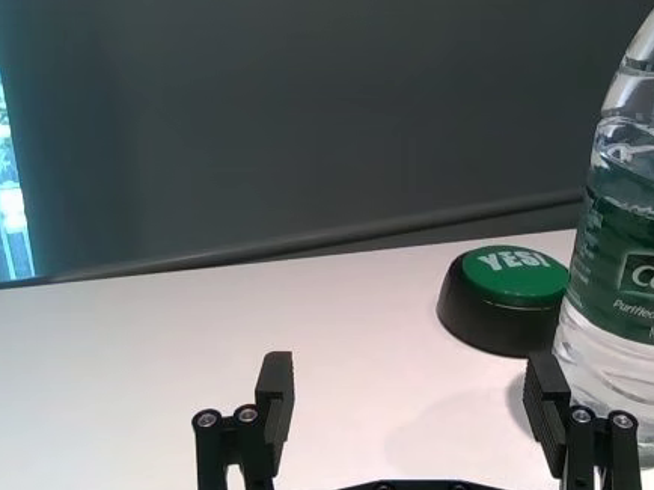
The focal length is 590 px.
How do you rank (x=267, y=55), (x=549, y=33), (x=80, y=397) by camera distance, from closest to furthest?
(x=80, y=397)
(x=267, y=55)
(x=549, y=33)

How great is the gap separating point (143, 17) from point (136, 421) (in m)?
0.573

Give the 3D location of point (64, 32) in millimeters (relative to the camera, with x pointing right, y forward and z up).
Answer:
(-304, 697, 247)

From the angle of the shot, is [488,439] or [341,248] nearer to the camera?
[488,439]

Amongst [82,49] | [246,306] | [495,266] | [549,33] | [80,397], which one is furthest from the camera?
[549,33]

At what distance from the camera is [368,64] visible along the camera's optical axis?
81.5cm

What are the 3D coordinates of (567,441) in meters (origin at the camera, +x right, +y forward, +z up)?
(0.056, 0.134, -0.045)

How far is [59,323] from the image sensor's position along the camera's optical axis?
1.177 ft

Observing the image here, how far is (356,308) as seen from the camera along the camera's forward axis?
372 millimetres

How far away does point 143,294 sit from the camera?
1.266ft

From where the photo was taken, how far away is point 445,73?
85.8cm

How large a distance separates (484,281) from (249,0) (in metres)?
0.558

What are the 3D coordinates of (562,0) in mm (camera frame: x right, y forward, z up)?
(369, 871, 382)

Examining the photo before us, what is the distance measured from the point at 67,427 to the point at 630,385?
0.810 ft

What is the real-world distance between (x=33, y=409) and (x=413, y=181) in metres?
0.704

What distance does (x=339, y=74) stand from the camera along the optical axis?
2.659 feet

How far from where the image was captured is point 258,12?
74.8 cm

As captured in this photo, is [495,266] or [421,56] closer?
[495,266]

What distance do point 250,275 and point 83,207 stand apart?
46.9cm

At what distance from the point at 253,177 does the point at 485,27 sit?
40.9cm

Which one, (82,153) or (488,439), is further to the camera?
(82,153)

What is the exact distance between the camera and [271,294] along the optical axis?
385 millimetres

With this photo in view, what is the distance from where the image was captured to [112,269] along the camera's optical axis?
0.767m
